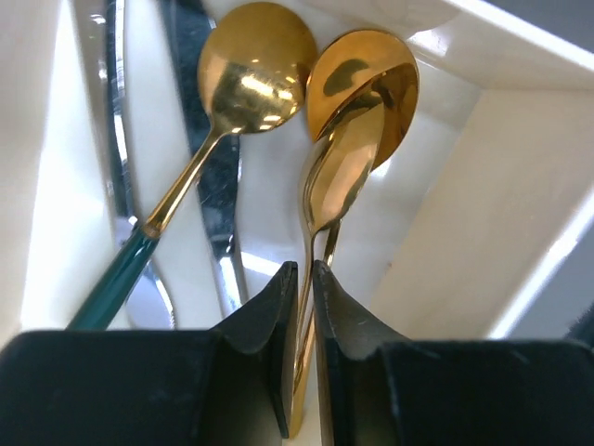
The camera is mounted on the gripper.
what is distance between the teal handle seen at column 251, row 74 and the gold spoon seen at column 357, row 121
Use inches. approx. 1.6 in
Could you estimate how far the surface at column 106, row 266 is from the camera (inches)? approx. 6.6 in
Report the depth value at the teal handle seen at column 251, row 74. Use inches. approx. 5.0 in
is the gold spoon seen at column 357, row 121 closer than 2 in to the camera
(yes/no) no
